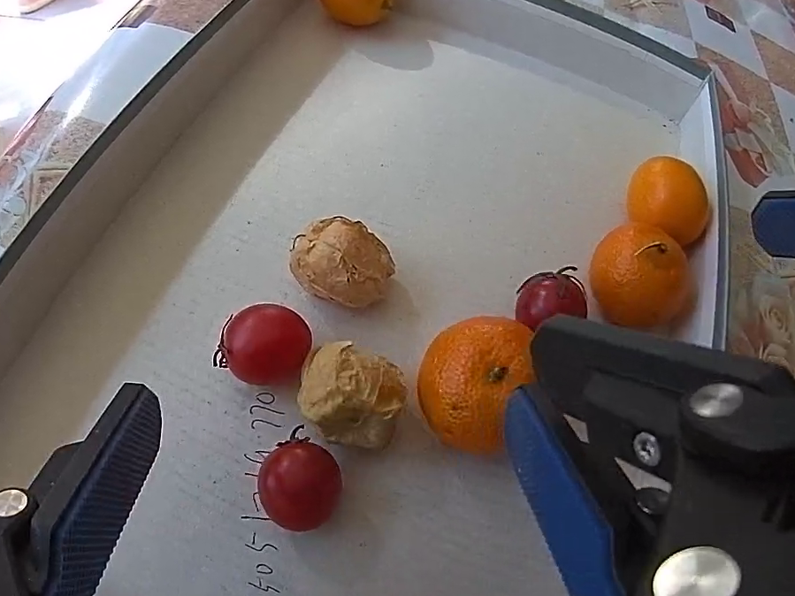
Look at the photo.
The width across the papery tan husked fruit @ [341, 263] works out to 30 mm.
